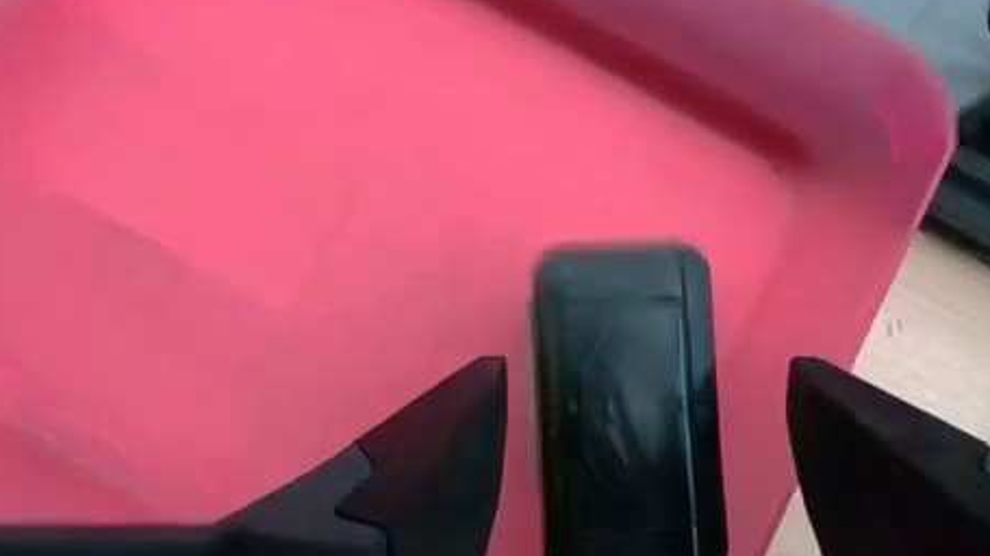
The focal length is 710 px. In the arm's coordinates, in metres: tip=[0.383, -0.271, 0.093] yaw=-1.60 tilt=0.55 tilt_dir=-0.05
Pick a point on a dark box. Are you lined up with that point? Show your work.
Dark box: pixel (624, 409)
Going straight down, the gripper lands at: (646, 382)
Error right in the picture: about -0.003 m
Error up in the picture: about -0.004 m
Picture right, in the arm's axes = (cos(yaw), sin(yaw)) = (cos(-1.60), sin(-1.60)) = (-0.029, -1.000)
Picture up, in the arm's axes = (-sin(yaw), cos(yaw)) = (1.000, -0.029)
Move = error right * picture right + error up * picture up = -0.003 * (-0.029, -1.000) + (-0.004) * (1.000, -0.029) = (-0.004, 0.003) m
Goal = tip + move = (0.383, -0.271) + (-0.004, 0.003) = (0.379, -0.268) m
Distance to move = sqrt((-0.004)^2 + 0.003^2) = 0.005 m
Lined up (within 0.02 m)? 0.005 < 0.02, so yes
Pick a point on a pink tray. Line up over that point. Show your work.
Pink tray: pixel (209, 239)
Going straight down, the gripper lands at: (646, 382)
Error right in the picture: about -0.114 m
Error up in the picture: about 0.041 m
Picture right, in the arm's axes = (cos(yaw), sin(yaw)) = (cos(-1.60), sin(-1.60)) = (-0.029, -1.000)
Picture up, in the arm's axes = (-sin(yaw), cos(yaw)) = (1.000, -0.029)
Move = error right * picture right + error up * picture up = -0.114 * (-0.029, -1.000) + 0.041 * (1.000, -0.029) = (0.044, 0.113) m
Goal = tip + move = (0.383, -0.271) + (0.044, 0.113) = (0.427, -0.158) m
Distance to move = sqrt(0.044^2 + 0.113^2) = 0.121 m
Lined up to begin with (within 0.02 m)? 0.121 >= 0.02, so no
